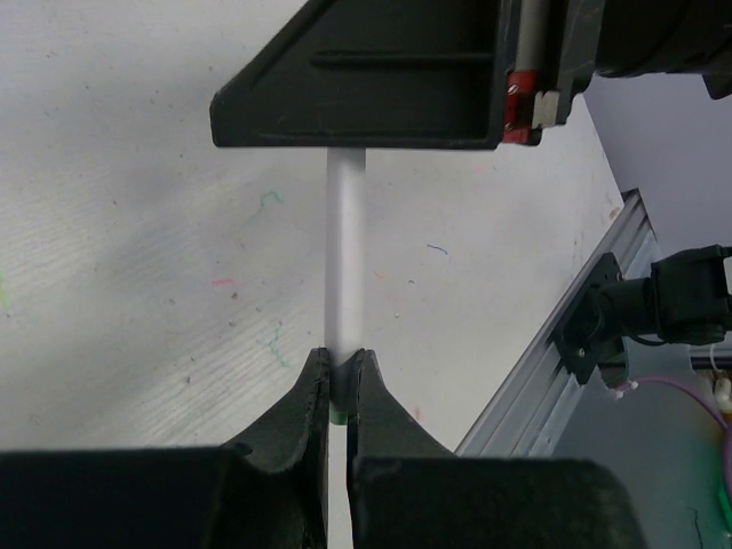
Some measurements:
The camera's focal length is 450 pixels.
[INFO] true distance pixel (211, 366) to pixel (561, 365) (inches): 14.3
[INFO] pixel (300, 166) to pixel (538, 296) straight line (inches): 11.4
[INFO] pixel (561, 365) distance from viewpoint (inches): 18.1
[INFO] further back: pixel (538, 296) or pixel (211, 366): pixel (538, 296)
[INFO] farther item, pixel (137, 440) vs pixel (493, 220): pixel (493, 220)
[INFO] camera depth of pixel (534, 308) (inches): 17.7
